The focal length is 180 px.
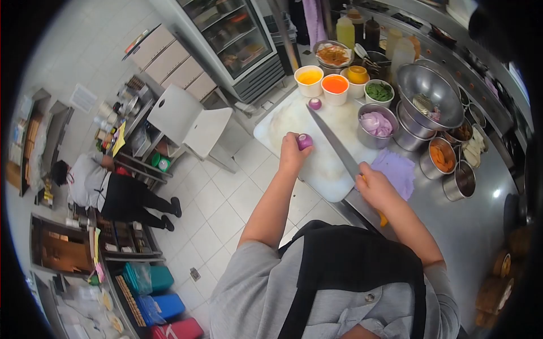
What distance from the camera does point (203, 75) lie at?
3.917ft

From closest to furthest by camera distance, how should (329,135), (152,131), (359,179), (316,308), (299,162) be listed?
(316,308) < (359,179) < (329,135) < (299,162) < (152,131)

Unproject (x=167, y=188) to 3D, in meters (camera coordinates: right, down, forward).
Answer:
(-1.266, 0.148, 1.822)

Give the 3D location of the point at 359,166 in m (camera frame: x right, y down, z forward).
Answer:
(0.202, -0.021, 0.372)

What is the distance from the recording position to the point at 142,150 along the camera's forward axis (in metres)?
1.39

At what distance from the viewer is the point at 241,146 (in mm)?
1752

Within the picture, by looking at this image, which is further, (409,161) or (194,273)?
(194,273)

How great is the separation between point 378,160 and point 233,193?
129.2 centimetres

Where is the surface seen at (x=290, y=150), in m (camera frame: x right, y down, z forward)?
(0.045, -0.067, 0.463)

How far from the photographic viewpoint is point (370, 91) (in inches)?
18.36

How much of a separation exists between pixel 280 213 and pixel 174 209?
68.00 inches

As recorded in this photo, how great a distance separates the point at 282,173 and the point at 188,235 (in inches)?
62.02

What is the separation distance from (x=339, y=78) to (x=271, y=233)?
21.11 inches

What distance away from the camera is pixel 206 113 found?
1356mm

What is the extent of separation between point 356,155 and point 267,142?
0.29m

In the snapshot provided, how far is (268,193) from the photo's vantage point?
42.7cm

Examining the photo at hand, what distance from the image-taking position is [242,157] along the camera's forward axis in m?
1.69

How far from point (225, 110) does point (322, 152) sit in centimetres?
100.4

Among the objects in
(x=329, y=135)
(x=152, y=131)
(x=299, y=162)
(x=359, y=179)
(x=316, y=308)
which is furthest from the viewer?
(x=152, y=131)

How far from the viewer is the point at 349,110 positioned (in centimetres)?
51.9

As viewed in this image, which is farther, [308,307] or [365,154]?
[365,154]

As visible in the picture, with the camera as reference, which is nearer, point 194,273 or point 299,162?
point 299,162

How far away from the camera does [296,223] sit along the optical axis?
4.332ft
